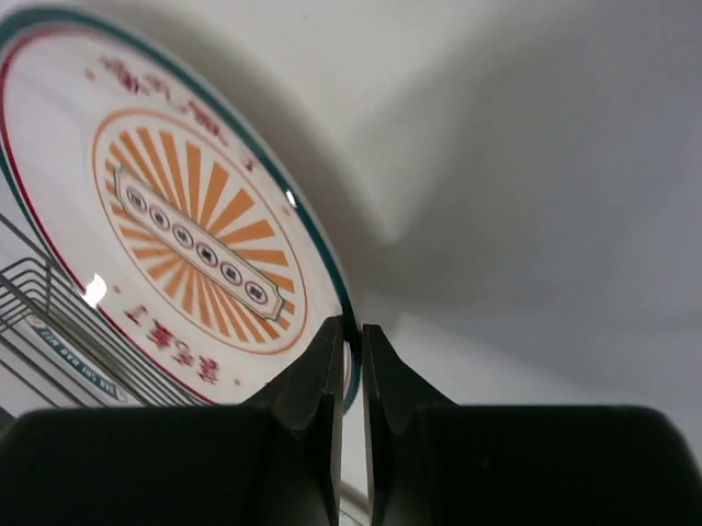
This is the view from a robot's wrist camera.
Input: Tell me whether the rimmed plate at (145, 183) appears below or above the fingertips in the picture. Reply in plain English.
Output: The rimmed plate at (145, 183) appears above the fingertips in the picture.
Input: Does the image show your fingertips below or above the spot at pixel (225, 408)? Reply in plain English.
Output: The fingertips appear above the spot at pixel (225, 408) in the image.
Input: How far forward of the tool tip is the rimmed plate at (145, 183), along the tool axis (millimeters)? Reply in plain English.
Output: About 58 mm, forward only.
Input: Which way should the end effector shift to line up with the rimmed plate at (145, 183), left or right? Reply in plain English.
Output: Left, I think.
